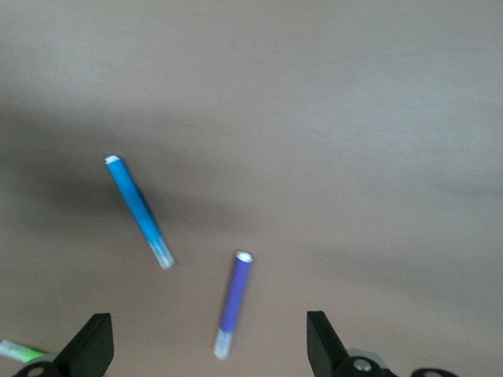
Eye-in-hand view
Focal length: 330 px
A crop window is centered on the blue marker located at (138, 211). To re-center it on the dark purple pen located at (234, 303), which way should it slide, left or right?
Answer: right
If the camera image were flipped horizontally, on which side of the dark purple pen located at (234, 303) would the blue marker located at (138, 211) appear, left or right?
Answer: right
